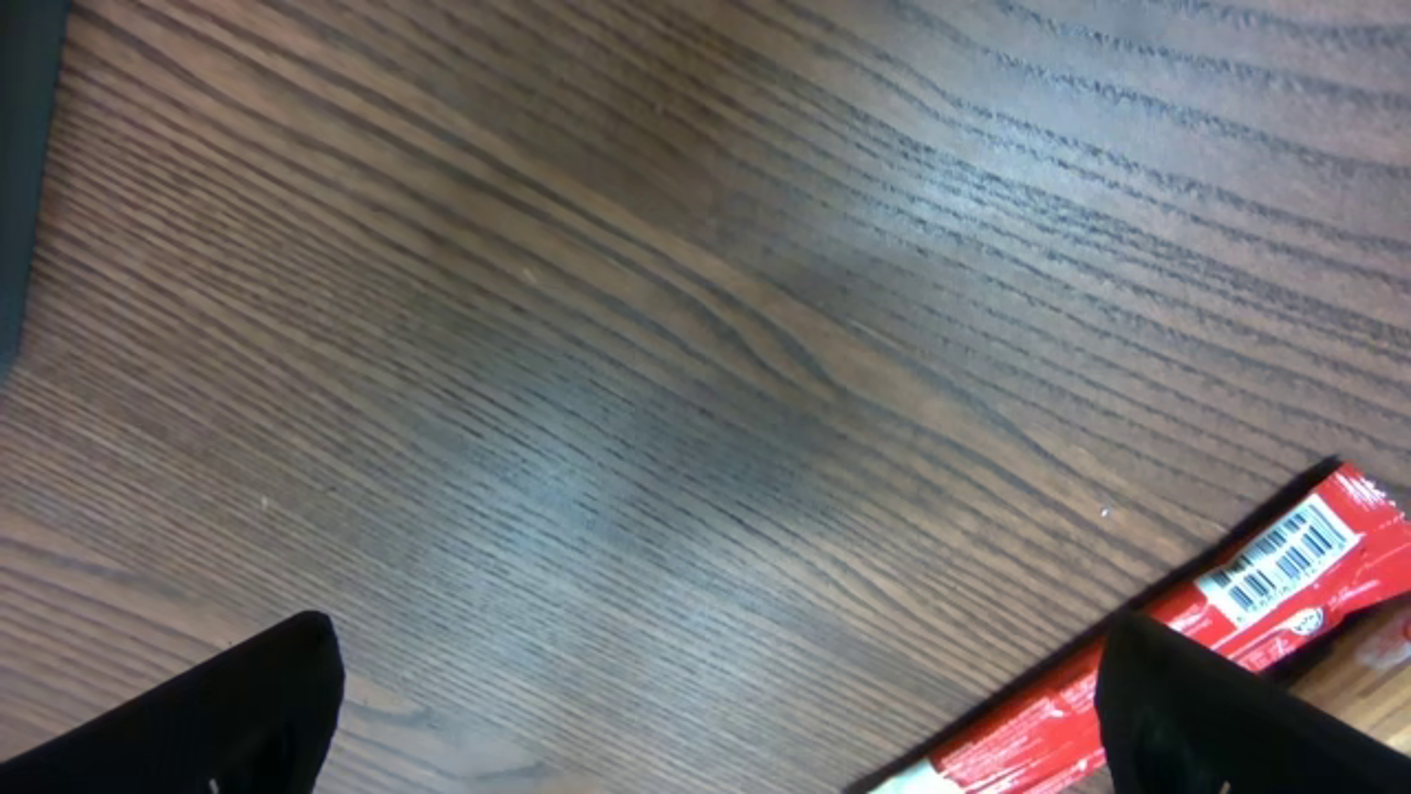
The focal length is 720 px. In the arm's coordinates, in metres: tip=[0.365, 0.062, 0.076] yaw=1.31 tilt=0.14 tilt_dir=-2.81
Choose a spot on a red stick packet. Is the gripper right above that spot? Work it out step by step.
Red stick packet: pixel (1319, 565)
Spot straight below the gripper: (732, 424)
Error right in the image ≈ 0.140 m
Error up in the image ≈ -0.027 m
Image right, in the arm's axes = (cos(yaw), sin(yaw)) = (cos(1.31), sin(1.31)) = (0.258, 0.966)
Image up, in the arm's axes = (-sin(yaw), cos(yaw)) = (-0.966, 0.258)
Move = error right × image right + error up × image up = 0.140 × (0.258, 0.966) + (-0.027) × (-0.966, 0.258) = (0.062, 0.128) m
New position = tip + move = (0.365, 0.062) + (0.062, 0.128) = (0.427, 0.190) m
Distance to move = √(0.062² + 0.128²) = 0.142 m
Lined up (within 0.02 m)? 0.142 ≥ 0.02, so no
